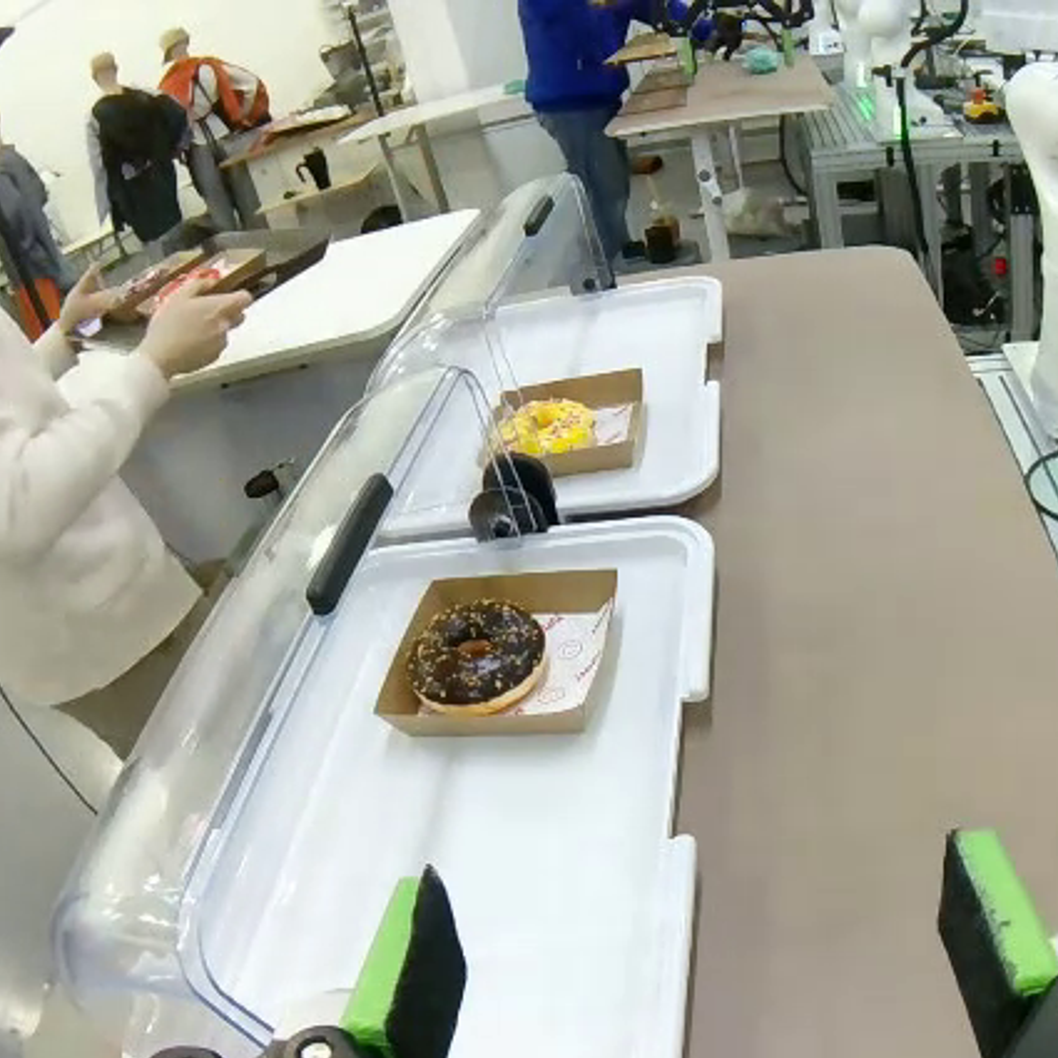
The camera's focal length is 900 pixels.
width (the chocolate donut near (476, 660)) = 0.090 meters
